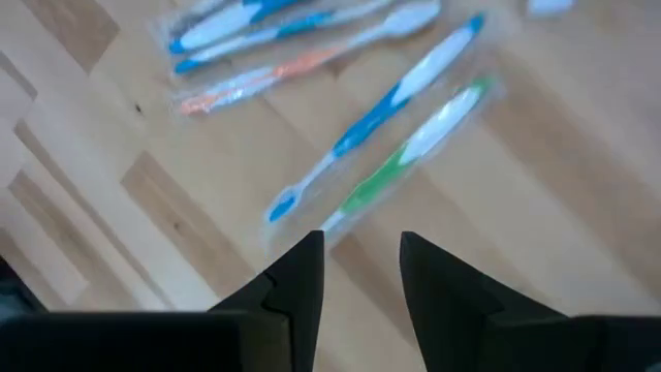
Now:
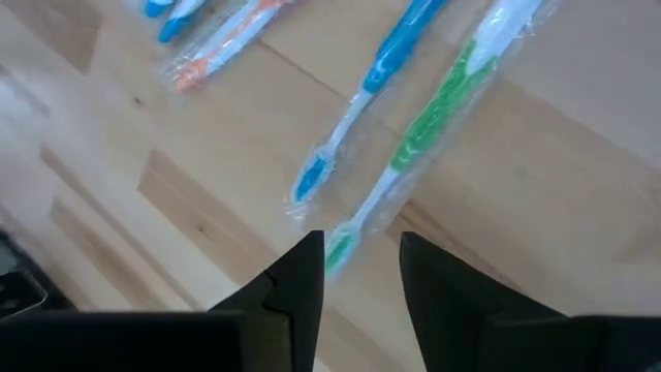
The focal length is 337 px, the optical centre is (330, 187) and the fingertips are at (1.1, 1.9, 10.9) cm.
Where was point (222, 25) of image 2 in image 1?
[234, 76]
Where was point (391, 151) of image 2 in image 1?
[342, 200]
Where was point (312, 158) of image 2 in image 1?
[286, 192]
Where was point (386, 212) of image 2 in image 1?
[332, 239]
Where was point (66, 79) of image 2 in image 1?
[65, 71]
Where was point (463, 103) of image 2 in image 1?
[394, 180]
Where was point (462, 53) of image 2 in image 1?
[398, 149]
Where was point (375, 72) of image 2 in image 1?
[341, 145]
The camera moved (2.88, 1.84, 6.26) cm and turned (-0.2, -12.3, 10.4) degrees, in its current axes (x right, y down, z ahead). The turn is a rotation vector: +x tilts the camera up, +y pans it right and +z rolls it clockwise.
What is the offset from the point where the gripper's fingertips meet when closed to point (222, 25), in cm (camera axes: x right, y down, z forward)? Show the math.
Match in image 1: (234, 76)
Lens distortion: small
Without the rotation = (234, 76) rotated by (0.2, 12.3, -10.4) degrees = (291, 91)
Disparity in x = 291 − 222 = 69 px
Pixels from centre = 291 − 330 = -39 px
Depth = (focal length × move right − pixels from centre × move ahead) / disparity = (337 × 2.88 − (-39) × 6.26) / 69 = (970.56 − (-244.14)) / 69 = 1214.7 / 69 = 17.6 cm
Right of the camera = (x − centre x) × depth / focal length = (222 − 330) × 17.6 / 337 = -5.6 cm
Down from the camera = (y − centre y) × depth / focal length = (25 − 187) × 17.6 / 337 = -8.5 cm
From the fingertips = (right, down, depth) − fingertips = (-5.6, -8.5, 17.6) − (1.1, 1.9, 10.9) = (-6.7, -10.4, 6.7) cm
Would the fingertips close on that exact spot? no
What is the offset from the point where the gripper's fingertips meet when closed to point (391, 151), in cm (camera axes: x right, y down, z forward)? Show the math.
Match in image 1: (342, 200)
Lens distortion: small
Without the rotation = (342, 200) rotated by (0.2, 12.3, -10.4) degrees = (418, 190)
Disparity in y = 190 − 151 = 39 px
Pixels from centre = 190 − 187 = 3 px
Depth = (focal length × move down − pixels from centre × move ahead) / disparity = (337 × 1.84 − 3 × 6.26) / 39 = (620.08 − 18.78) / 39 = 601.3 / 39 = 15.4 cm
Right of the camera = (x − centre x) × depth / focal length = (391 − 330) × 15.4 / 337 = 2.8 cm
Down from the camera = (y − centre y) × depth / focal length = (151 − 187) × 15.4 / 337 = -1.6 cm
From the fingertips = (right, down, depth) − fingertips = (2.8, -1.6, 15.4) − (1.1, 1.9, 10.9) = (1.7, -3.5, 4.5) cm
Would the fingertips close on that exact spot? no
